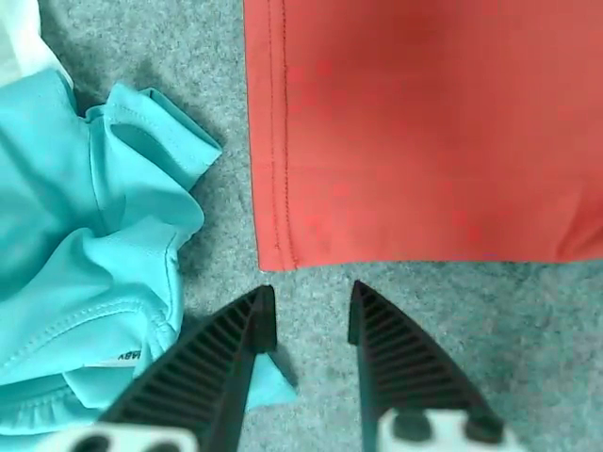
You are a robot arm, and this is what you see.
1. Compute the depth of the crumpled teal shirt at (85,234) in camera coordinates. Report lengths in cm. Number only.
20.3
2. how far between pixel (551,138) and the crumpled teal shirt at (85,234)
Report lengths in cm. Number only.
22.9
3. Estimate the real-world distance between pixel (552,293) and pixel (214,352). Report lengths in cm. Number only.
19.5
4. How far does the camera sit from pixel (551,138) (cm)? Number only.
20.7
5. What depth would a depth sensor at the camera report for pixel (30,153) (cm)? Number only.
18.5
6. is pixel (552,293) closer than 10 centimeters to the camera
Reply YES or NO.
NO
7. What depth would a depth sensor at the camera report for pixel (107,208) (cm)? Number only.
22.1
